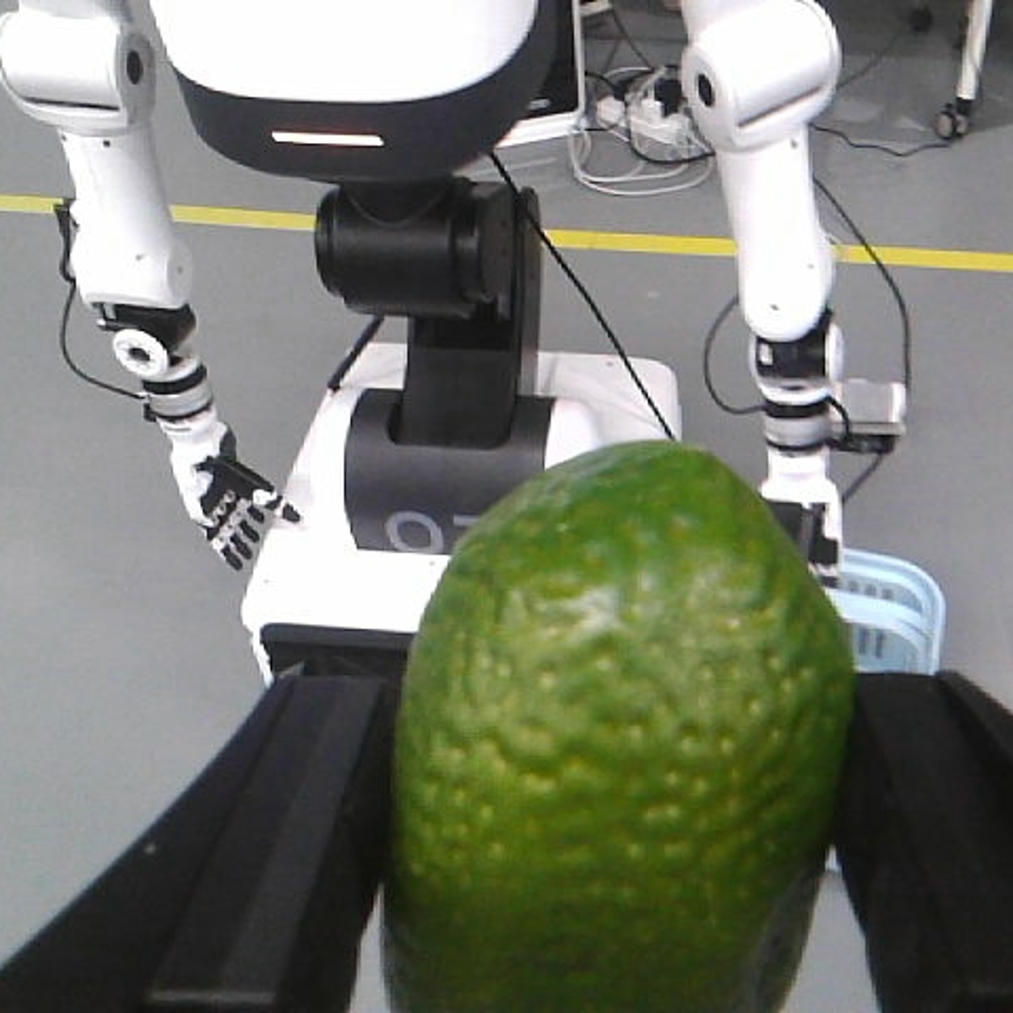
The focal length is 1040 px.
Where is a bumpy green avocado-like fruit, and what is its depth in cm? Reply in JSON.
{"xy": [625, 708], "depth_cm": 10.0}
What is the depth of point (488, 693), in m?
0.103
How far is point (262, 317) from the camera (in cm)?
191.8
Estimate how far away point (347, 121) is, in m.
0.700
